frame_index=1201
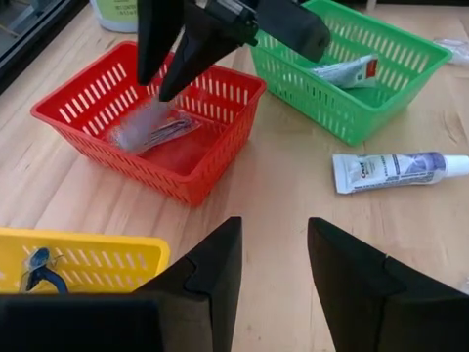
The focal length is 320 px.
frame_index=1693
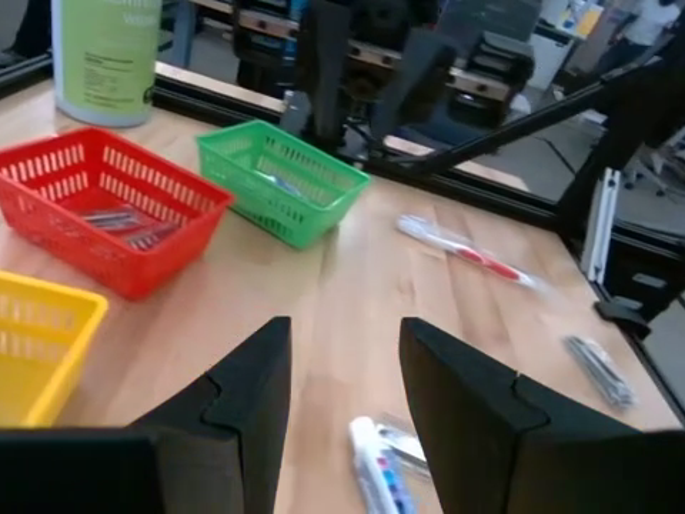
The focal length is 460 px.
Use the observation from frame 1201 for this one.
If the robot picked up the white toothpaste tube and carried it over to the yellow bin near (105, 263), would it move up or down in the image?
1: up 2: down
2: down
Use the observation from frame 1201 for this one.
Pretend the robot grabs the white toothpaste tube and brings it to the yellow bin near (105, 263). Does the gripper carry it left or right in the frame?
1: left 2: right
1: left
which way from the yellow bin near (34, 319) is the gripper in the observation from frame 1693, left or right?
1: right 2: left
1: right
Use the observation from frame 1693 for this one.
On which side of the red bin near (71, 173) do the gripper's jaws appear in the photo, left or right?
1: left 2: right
2: right
